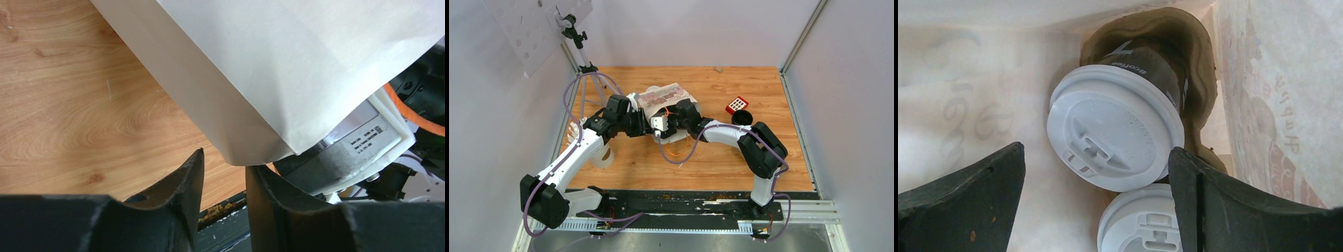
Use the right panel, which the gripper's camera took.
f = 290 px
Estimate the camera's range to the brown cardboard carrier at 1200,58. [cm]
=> Roughly 23.5 cm from the viewpoint.
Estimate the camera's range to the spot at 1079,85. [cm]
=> Roughly 17.5 cm from the viewpoint.
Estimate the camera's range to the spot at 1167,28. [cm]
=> Roughly 22.9 cm from the viewpoint.
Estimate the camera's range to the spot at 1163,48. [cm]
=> Roughly 22.8 cm from the viewpoint.
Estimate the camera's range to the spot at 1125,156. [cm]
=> Roughly 19.2 cm from the viewpoint.
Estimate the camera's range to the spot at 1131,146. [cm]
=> Roughly 18.5 cm from the viewpoint.
